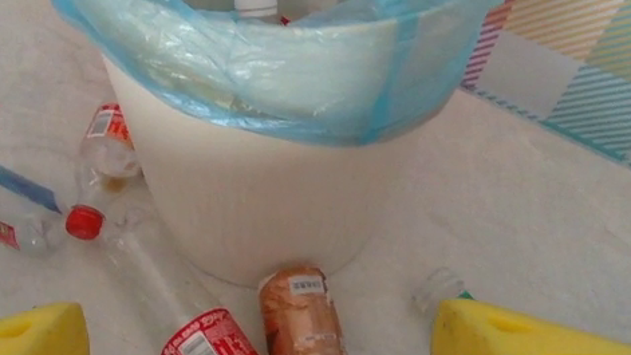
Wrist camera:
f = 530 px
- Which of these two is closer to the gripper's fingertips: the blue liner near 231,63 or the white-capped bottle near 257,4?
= blue liner
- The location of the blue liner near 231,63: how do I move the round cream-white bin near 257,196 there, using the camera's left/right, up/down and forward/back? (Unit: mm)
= 13 left / 70 up / 96 back
